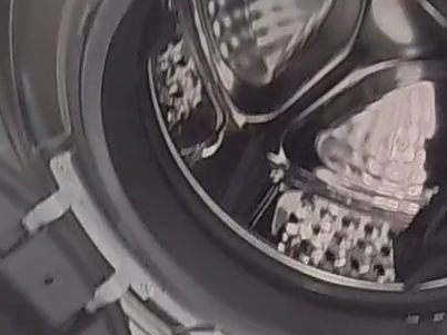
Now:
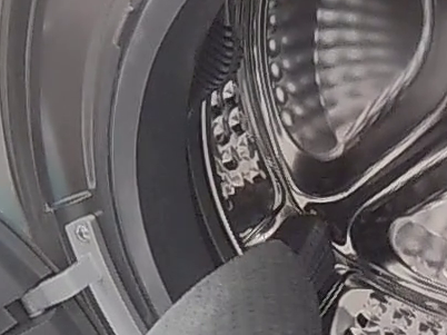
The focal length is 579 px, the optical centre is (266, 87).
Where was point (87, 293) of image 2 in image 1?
[70, 212]
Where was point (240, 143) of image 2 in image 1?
[184, 74]
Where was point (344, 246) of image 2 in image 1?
[278, 157]
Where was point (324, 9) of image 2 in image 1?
out of view
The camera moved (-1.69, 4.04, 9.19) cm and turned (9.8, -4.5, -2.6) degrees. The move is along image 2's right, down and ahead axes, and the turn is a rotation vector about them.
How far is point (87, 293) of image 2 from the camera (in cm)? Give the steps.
Same point in image 1: (70, 212)
Lens distortion: too large to triangulate
Estimated depth ≈ 30.7 cm
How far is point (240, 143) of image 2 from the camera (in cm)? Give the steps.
Same point in image 1: (184, 74)
Lens distortion: small
With the camera's turn undone = (184, 74) rotated by (-9.8, 4.5, 2.6) degrees = (228, 171)
Disparity in y = 171 - 143 = 28 px
Pixels from centre = 171 - 87 = 84 px
Depth = (focal length · move down - pixels from centre · move ahead) / disparity = (579 · 4.04 - 84 · 9.19) / 28 = (2339.16 - 771.96) / 28 = 1567.2 / 28 = 56.0 cm
